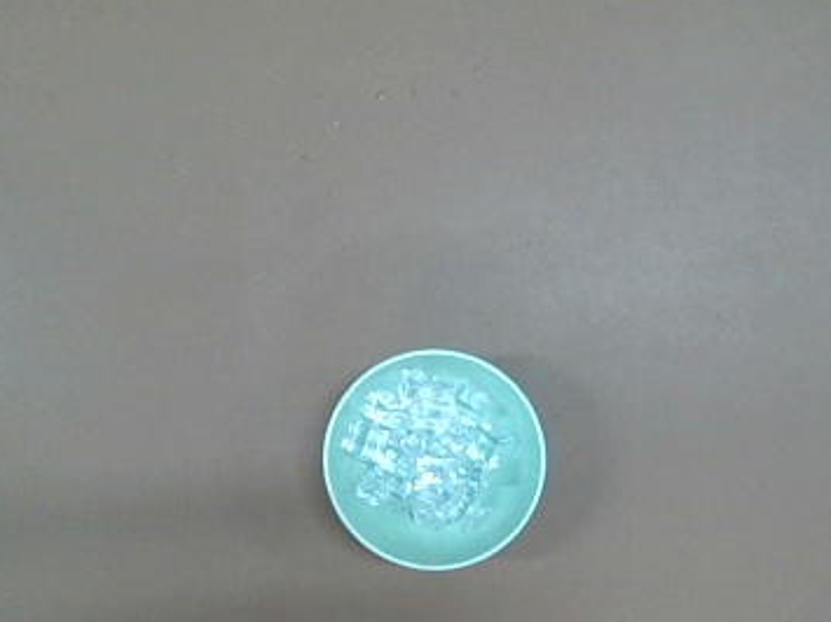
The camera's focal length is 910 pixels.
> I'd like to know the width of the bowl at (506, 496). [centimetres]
Approximately 13.5 centimetres
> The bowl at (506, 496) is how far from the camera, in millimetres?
Approximately 581 millimetres
